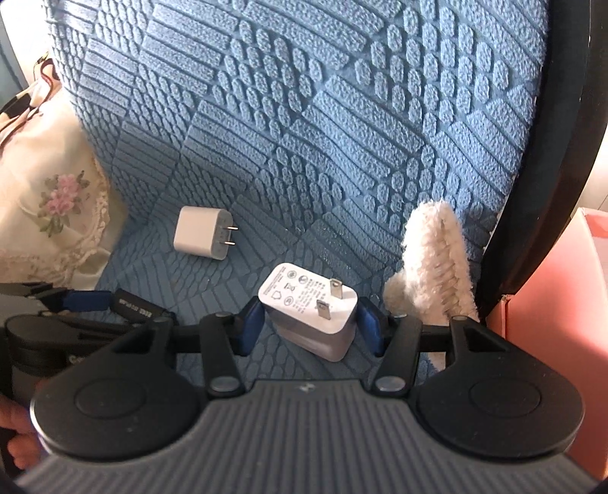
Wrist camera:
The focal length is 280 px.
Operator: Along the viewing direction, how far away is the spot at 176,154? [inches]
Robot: It's about 7.7 in away.
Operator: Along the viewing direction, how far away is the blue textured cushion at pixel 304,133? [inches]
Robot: It's about 6.0 in away.
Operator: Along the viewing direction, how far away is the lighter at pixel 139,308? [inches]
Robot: It's about 7.7 in away.
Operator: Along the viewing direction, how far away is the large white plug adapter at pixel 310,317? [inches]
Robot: It's about 4.5 in away.
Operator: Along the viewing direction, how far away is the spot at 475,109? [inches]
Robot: It's about 4.1 in away.
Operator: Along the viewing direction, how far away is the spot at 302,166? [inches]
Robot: It's about 6.8 in away.
